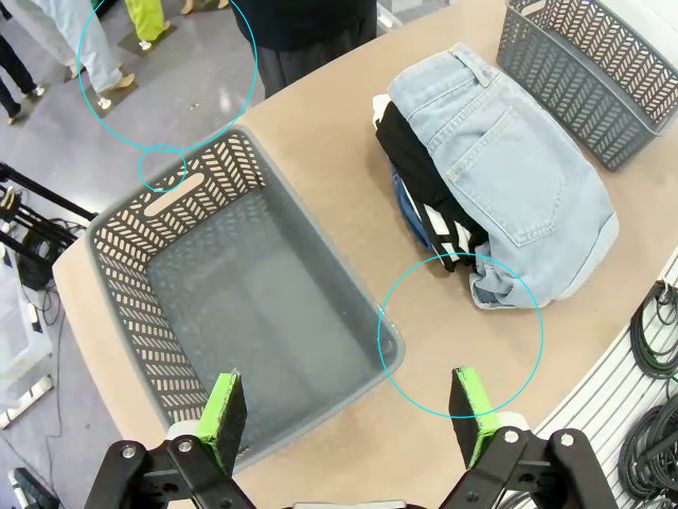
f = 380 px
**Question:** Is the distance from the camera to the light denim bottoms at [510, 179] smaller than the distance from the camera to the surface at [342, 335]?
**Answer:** yes

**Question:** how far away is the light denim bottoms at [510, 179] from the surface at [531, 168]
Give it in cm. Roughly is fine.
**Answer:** 4cm

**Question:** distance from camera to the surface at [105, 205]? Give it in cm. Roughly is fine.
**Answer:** 156cm

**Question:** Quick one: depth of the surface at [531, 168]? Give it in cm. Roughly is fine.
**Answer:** 36cm

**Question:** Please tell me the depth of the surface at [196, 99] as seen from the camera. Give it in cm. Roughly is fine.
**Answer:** 171cm

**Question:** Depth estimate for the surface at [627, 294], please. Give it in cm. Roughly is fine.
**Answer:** 42cm

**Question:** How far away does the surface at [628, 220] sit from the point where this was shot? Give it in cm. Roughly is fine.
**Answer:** 46cm

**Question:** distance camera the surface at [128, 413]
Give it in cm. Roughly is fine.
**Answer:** 42cm

